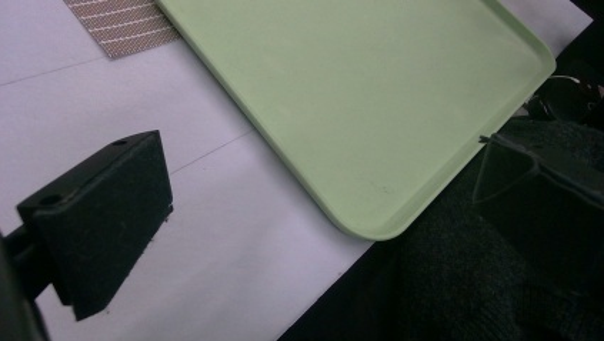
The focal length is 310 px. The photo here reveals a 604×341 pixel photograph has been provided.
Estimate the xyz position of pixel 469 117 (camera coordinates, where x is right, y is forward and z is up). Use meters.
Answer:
(0.152, 0.281, 0.048)

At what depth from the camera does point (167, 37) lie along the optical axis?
219 millimetres

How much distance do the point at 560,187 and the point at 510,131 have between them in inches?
10.46

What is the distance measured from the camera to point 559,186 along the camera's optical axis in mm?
62

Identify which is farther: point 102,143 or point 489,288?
point 489,288

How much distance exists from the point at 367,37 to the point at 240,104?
0.15 m

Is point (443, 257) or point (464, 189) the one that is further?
point (464, 189)

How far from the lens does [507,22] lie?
1.256 ft

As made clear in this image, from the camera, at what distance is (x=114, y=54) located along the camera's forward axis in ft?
0.65

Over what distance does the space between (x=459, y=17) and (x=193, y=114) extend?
329 millimetres

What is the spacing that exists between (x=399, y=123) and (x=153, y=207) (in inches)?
8.34

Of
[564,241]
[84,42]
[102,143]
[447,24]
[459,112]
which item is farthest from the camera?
[447,24]

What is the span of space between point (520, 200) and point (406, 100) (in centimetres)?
21.0

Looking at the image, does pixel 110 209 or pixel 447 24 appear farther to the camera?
pixel 447 24

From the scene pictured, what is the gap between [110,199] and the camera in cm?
6.4

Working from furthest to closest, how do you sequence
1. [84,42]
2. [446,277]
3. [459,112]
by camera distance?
[459,112] → [446,277] → [84,42]

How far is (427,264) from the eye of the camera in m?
0.24

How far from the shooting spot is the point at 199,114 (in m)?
0.20

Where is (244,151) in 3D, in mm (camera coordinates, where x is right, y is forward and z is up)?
(-36, 198, 12)

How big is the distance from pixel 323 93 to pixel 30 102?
0.18 metres

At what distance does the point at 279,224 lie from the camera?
7.22 inches

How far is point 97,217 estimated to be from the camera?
0.06m

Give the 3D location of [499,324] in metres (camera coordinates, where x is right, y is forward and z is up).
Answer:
(0.126, 0.196, -0.099)
